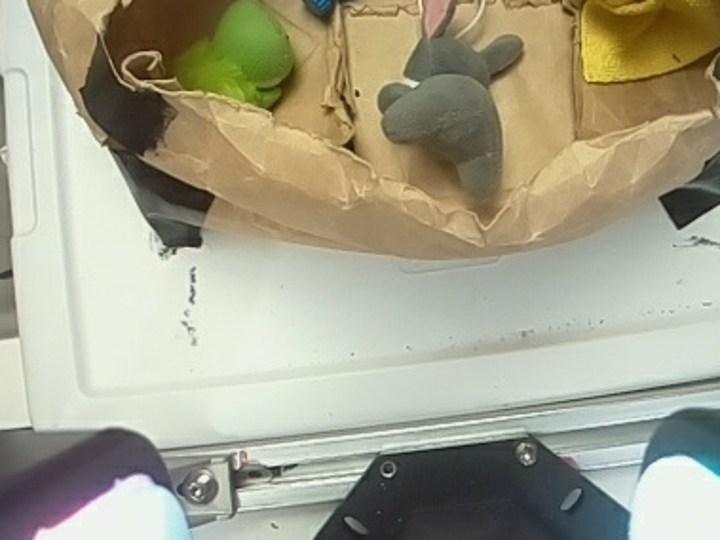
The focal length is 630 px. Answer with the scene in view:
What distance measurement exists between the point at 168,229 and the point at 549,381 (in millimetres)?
185

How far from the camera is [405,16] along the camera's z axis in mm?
286

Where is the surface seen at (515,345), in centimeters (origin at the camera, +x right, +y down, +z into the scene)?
(7.0, 3.4, 28.2)

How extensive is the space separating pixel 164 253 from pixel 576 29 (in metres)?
0.216

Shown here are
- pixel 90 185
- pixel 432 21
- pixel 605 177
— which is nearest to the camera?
pixel 605 177

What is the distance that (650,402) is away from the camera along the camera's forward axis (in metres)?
0.276

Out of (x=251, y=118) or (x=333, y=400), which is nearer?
(x=251, y=118)

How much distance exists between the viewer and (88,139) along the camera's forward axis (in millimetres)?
303

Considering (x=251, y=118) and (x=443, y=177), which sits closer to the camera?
(x=251, y=118)

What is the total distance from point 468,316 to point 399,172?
0.072 m

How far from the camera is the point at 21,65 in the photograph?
0.308 metres

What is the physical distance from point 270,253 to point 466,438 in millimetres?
122

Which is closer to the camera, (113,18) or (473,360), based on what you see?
(113,18)

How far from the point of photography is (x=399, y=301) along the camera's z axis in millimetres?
287

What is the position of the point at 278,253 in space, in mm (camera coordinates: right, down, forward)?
(-38, -7, 292)

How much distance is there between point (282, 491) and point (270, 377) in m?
0.052

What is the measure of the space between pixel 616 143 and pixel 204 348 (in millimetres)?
204

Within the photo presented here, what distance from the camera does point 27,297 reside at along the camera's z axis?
299 mm

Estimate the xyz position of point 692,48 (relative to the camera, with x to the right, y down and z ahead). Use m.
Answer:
(0.148, -0.098, 0.265)

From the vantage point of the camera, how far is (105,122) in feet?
0.588

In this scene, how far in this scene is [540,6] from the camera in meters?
0.282

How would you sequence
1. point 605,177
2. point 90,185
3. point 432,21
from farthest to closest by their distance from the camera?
1. point 90,185
2. point 432,21
3. point 605,177

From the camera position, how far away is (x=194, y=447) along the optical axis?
294 millimetres
